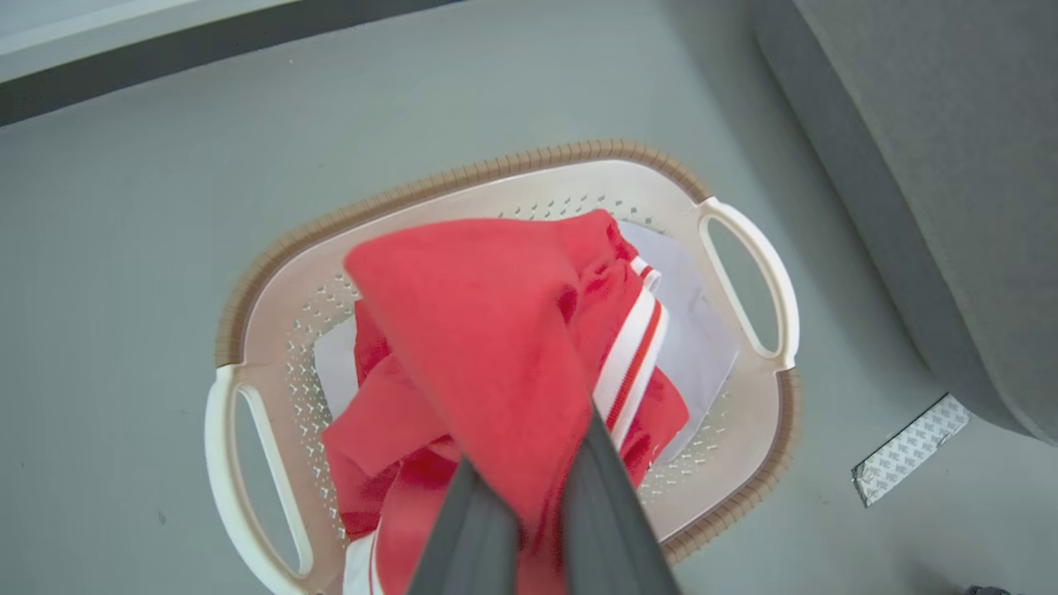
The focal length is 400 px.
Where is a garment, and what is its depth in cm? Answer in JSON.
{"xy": [699, 349], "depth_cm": 29.1}
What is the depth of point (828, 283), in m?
0.434
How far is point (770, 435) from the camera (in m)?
0.237
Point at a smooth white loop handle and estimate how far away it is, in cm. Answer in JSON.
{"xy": [717, 211], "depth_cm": 24.6}
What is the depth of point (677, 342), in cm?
30.1
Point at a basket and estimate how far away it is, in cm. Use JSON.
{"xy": [541, 184], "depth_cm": 25.5}
